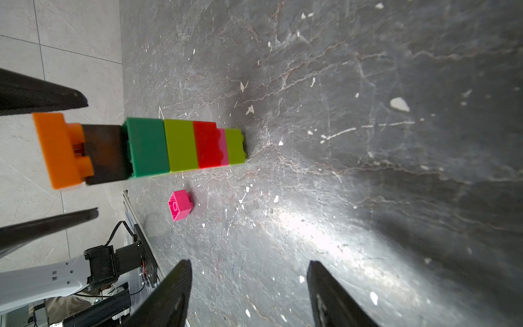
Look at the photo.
<question>Judging by depth from the camera, is the small square magenta plastic brick at (180, 206) farther or closer than the green block at (178, 128)?</question>
<answer>farther</answer>
<question>Looking at the gripper camera image, is the green block at (178, 128) wider than 4 cm? Write 1 for yes and 0 for no.</question>
<answer>0</answer>
<question>answer left or right: which way must the green block at (178, 128) move to be horizontally centred in the image?</question>
<answer>right</answer>
<question>To get the green block at (178, 128) to the small square magenta plastic brick at (180, 206), which way does it have to go in the frame: down or up?</question>
<answer>down</answer>
